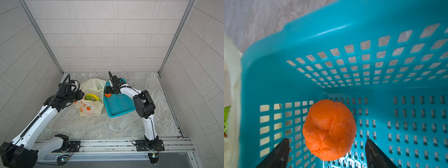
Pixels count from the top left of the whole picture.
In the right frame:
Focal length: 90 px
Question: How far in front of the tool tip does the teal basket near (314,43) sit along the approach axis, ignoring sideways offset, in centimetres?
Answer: 0.6 centimetres

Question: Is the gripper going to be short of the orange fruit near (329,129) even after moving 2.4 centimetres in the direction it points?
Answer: No

